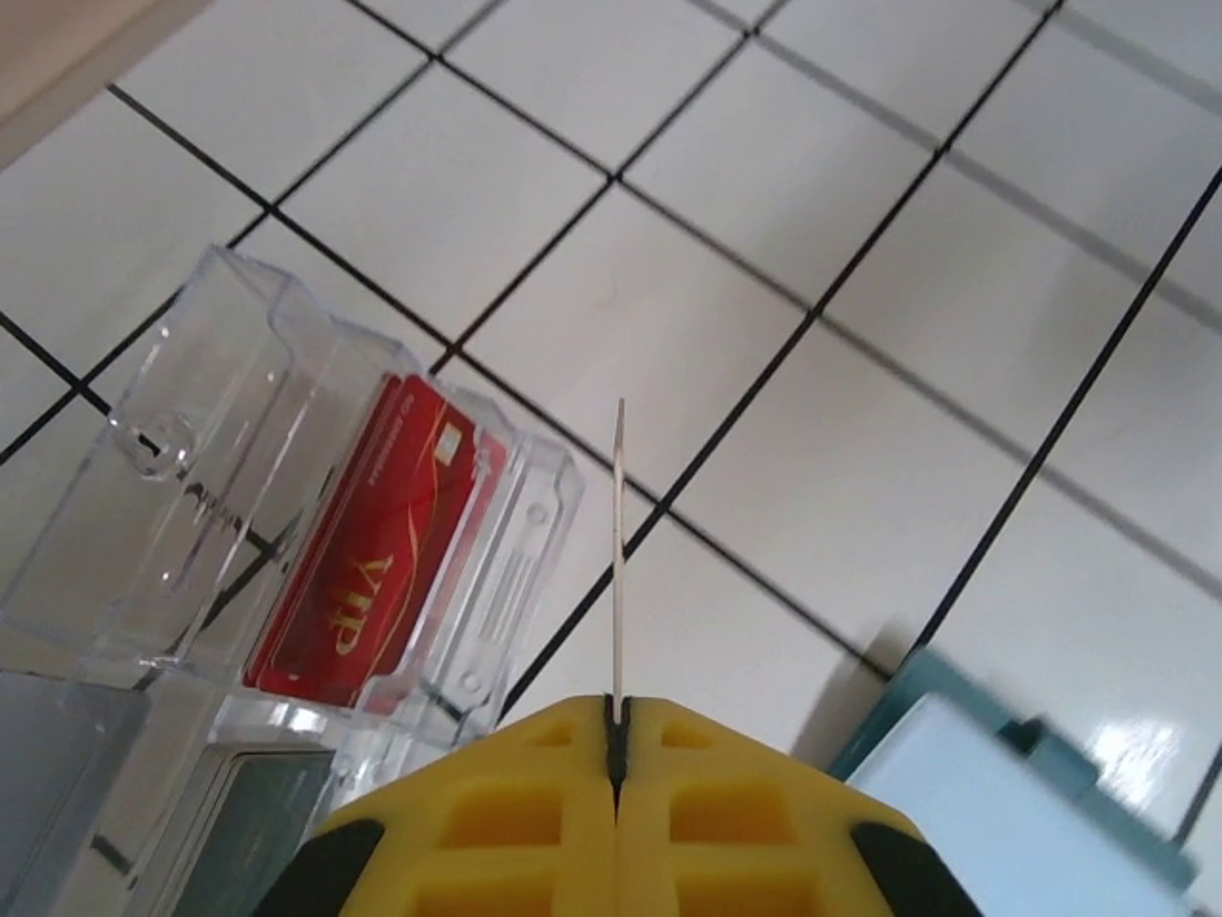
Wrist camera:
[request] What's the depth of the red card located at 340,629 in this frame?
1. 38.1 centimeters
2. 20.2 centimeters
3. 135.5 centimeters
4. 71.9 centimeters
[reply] 2
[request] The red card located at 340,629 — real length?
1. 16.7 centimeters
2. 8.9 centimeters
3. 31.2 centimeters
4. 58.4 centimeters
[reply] 2
